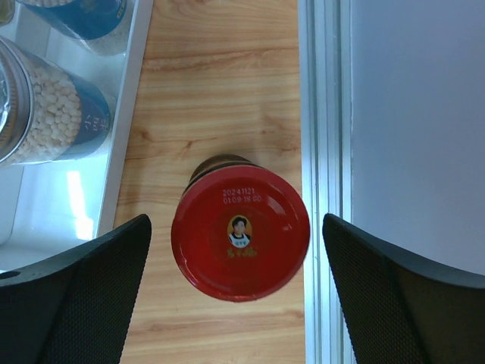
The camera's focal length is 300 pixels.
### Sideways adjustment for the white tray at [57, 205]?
15.6 centimetres to the left

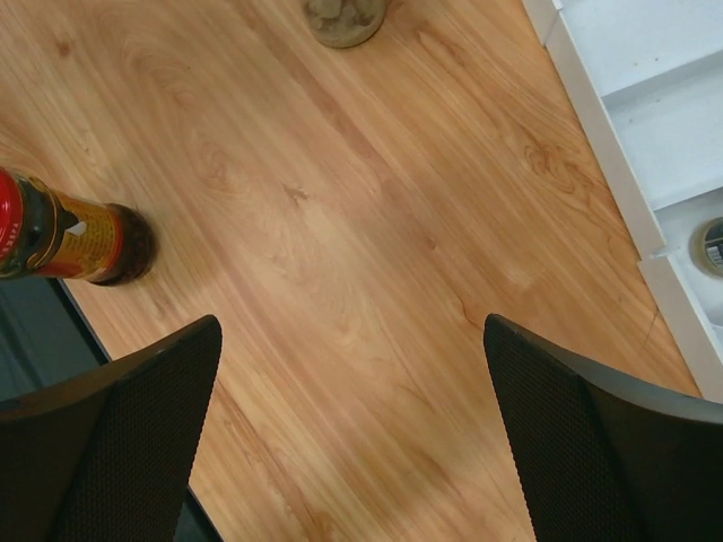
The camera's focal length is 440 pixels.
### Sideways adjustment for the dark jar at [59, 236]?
17.8 centimetres to the left

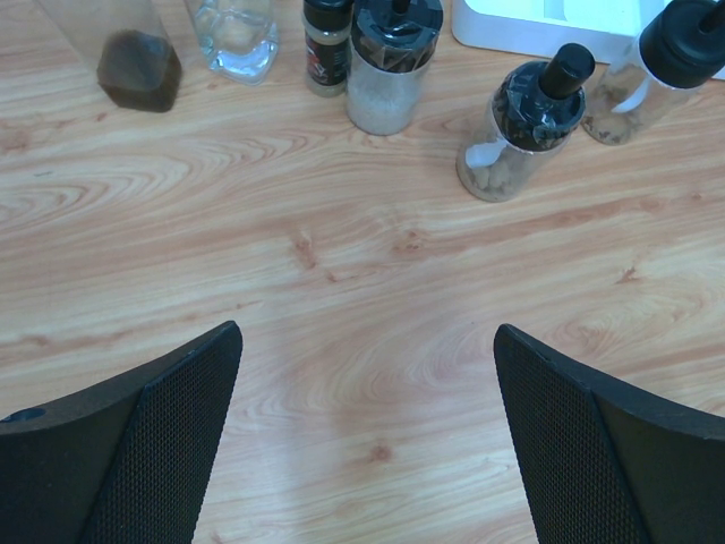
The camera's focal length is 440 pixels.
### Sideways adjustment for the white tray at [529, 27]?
14.2 centimetres to the right

